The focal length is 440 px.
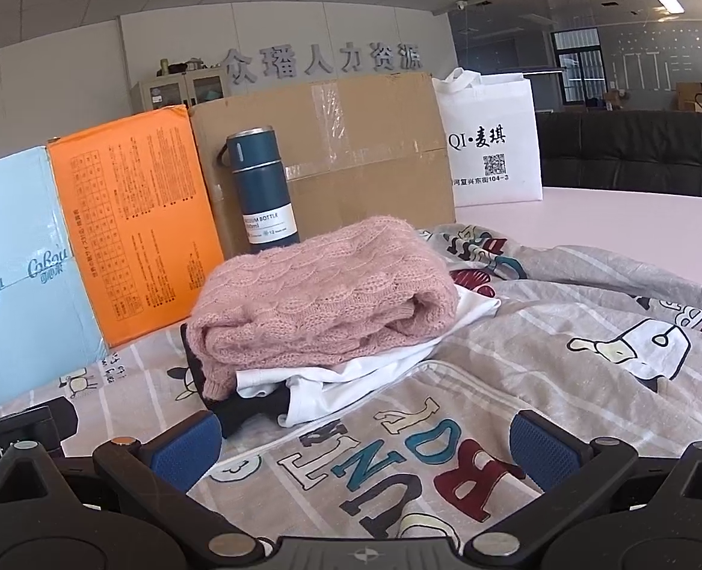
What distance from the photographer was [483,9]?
17.502ft

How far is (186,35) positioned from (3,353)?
428.7 cm

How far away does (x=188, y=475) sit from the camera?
0.353 feet

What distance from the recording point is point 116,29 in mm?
3297

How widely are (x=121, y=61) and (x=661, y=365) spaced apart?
446.8 cm

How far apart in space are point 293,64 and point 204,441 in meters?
4.990

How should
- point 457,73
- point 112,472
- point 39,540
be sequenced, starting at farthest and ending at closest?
point 457,73
point 112,472
point 39,540

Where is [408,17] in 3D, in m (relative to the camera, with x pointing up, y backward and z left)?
(3.633, -5.285, -0.753)

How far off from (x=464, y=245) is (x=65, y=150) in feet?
1.650

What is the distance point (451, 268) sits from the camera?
0.455m

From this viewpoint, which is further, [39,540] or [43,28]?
[43,28]

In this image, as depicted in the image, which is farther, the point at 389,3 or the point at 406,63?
the point at 406,63

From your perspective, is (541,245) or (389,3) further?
(389,3)

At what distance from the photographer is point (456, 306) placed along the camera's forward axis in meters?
0.327

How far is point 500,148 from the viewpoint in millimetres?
836

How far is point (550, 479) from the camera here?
10.0 centimetres

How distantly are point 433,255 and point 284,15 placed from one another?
4947mm

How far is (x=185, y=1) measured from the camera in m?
3.474

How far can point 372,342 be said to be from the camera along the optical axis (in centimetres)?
33.8

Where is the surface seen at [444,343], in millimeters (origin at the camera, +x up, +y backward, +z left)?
(-44, -338, -72)

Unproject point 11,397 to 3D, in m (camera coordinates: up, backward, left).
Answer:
(-0.123, -0.395, 0.389)

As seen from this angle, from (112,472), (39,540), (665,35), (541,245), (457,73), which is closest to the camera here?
(39,540)

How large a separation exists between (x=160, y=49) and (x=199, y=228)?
3.987 metres
